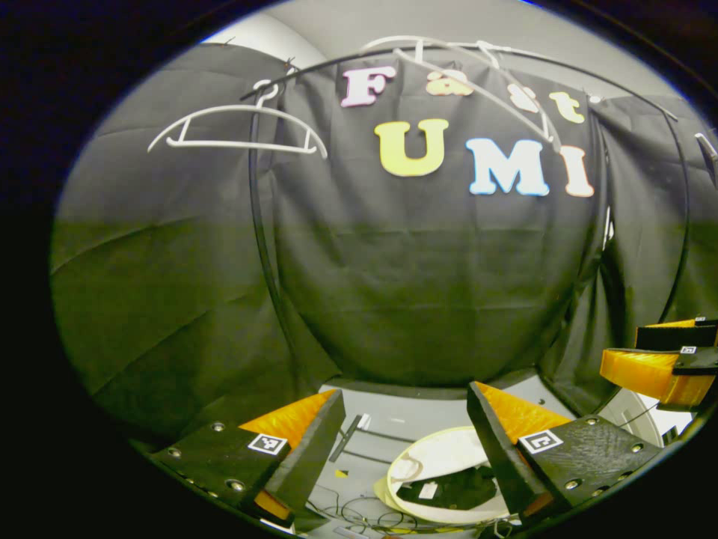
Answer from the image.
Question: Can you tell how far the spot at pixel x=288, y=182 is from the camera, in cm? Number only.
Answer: 107.4

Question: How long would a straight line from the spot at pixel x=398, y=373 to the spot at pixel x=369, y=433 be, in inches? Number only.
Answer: 17.8

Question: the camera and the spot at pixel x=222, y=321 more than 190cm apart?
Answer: No

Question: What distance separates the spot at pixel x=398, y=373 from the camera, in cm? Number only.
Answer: 127.6

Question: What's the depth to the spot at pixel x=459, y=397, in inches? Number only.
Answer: 43.1

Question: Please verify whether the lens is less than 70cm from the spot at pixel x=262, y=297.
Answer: No

